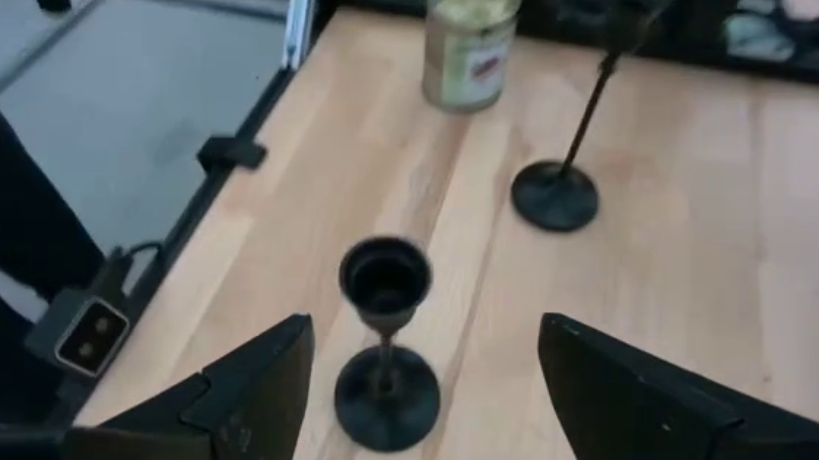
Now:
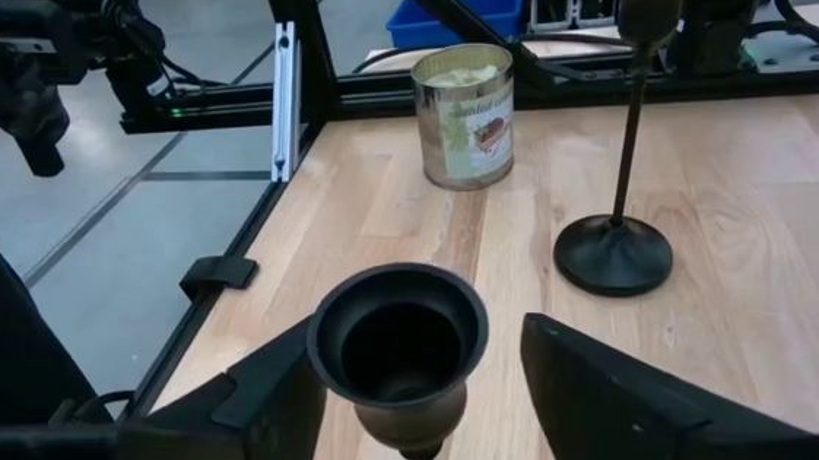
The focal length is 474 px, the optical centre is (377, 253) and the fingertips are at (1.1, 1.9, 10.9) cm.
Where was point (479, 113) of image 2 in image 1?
[480, 51]
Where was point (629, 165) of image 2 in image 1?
[587, 125]
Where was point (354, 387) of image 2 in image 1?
[357, 300]
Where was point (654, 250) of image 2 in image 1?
[585, 200]
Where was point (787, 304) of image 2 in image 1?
[664, 256]
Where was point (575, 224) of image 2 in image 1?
[534, 166]
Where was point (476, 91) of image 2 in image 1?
[482, 31]
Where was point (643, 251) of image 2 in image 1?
[576, 200]
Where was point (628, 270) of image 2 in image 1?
[561, 213]
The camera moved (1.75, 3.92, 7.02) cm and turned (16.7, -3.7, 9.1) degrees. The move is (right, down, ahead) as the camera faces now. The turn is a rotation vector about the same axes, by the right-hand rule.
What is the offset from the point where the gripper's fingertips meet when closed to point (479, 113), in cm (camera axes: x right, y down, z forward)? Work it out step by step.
In image 1: (480, 51)
Lens distortion: small
With the camera's turn undone = (480, 51) rotated by (-16.7, 3.7, -9.1) degrees = (482, 183)
Shift in y = 183 - 113 = 70 px
Pixels from centre = 183 - 253 = -70 px
Depth = (focal length * move down - pixels from centre * move ahead) / shift = (474 * 3.92 - (-70) * 7.02) / 70 = (1858.08 - (-491.4)) / 70 = 2349.48 / 70 = 33.6 cm
Right of the camera = (x - centre x) * depth / focal length = (479 - 377) * 33.6 / 474 = 7.2 cm
Down from the camera = (y - centre y) * depth / focal length = (113 - 253) * 33.6 / 474 = -9.9 cm
From the fingertips = (right, down, depth) - fingertips = (7.2, -9.9, 33.6) - (1.1, 1.9, 10.9) = (6.1, -11.8, 22.7) cm
Is that point where the fingertips would close? no
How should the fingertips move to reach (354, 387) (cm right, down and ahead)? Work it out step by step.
In image 1: (357, 300)
Lens distortion: small
With the camera's turn undone = (357, 300) rotated by (-16.7, 3.7, -9.1) degrees = (407, 448)
Shift in y = 448 - 387 = 61 px
Pixels from centre = 448 - 253 = 195 px
Depth = (focal length * move down - pixels from centre * move ahead) / shift = (474 * 3.92 - 195 * 7.02) / 61 = (1858.08 - 1368.9) / 61 = 489.18 / 61 = 8.0 cm
Right of the camera = (x - centre x) * depth / focal length = (354 - 377) * 8.0 / 474 = -0.4 cm
Down from the camera = (y - centre y) * depth / focal length = (387 - 253) * 8.0 / 474 = 2.3 cm
From the fingertips = (right, down, depth) - fingertips = (-0.4, 2.3, 8.0) - (1.1, 1.9, 10.9) = (-1.5, 0.4, -2.9) cm
Is that point where the fingertips would close? maybe
